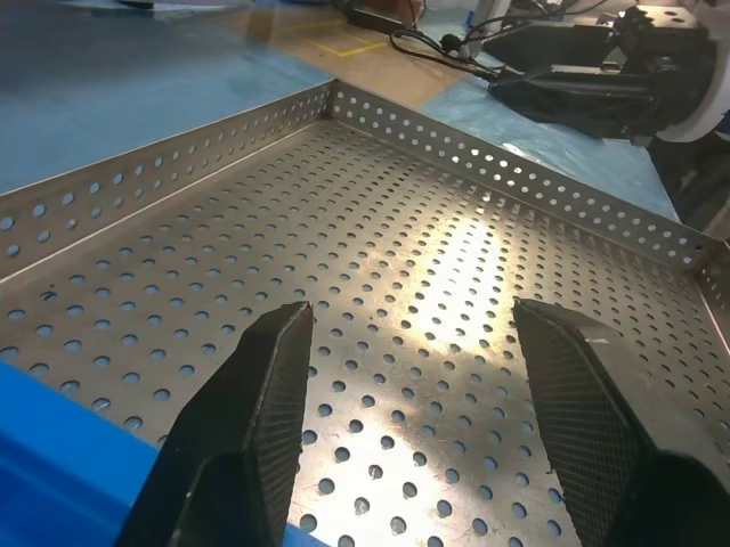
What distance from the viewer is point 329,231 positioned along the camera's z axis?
0.303 metres

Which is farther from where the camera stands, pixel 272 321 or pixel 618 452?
pixel 272 321

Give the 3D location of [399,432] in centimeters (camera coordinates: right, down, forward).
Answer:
(1.6, 6.8, 19.4)

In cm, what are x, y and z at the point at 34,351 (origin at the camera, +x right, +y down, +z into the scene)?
(-13.0, 3.0, 17.6)

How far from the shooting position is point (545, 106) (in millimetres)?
257

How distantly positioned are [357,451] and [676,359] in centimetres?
23.6

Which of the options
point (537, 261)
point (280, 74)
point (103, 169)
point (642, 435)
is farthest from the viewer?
point (280, 74)

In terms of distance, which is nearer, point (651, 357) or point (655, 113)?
point (655, 113)

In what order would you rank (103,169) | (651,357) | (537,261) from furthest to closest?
(537,261), (651,357), (103,169)

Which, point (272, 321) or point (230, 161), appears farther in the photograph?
point (230, 161)

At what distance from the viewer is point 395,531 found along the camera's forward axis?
0.161 meters

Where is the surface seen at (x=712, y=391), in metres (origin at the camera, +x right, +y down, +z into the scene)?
(0.216, 0.073, 0.276)

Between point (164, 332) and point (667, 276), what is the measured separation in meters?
0.411

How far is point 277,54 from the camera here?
1.988ft

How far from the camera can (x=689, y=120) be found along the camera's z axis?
0.237 meters

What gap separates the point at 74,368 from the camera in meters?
0.175

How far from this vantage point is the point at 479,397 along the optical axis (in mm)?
221

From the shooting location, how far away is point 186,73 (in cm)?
45.7

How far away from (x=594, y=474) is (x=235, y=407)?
57 millimetres

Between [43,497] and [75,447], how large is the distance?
0.82 inches

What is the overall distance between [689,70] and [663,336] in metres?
0.175

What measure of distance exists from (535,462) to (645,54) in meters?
0.216

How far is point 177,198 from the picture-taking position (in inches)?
11.13
